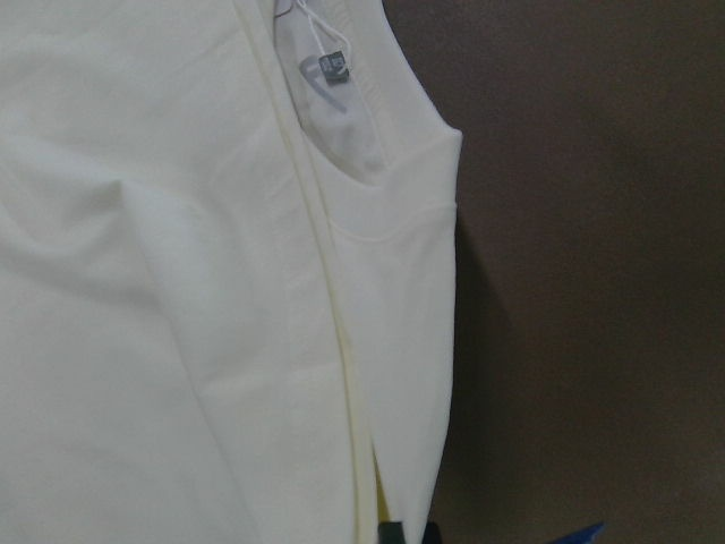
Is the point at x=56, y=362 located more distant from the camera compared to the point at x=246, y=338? yes
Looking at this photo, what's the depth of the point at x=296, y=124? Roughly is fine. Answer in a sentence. Along the camera's viewing axis, the point at x=296, y=124 is 245 millimeters out.
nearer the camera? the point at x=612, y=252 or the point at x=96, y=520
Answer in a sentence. In the comparison between the point at x=612, y=252 and the point at x=96, y=520, the closer to the camera is the point at x=612, y=252.
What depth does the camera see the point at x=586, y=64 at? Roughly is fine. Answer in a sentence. The image puts the point at x=586, y=64 at a depth of 216 millimeters.
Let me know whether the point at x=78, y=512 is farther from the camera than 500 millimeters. no
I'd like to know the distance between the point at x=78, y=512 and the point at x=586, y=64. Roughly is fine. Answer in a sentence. The real-world distance between the point at x=78, y=512 and the point at x=586, y=64 is approximately 328 millimeters.
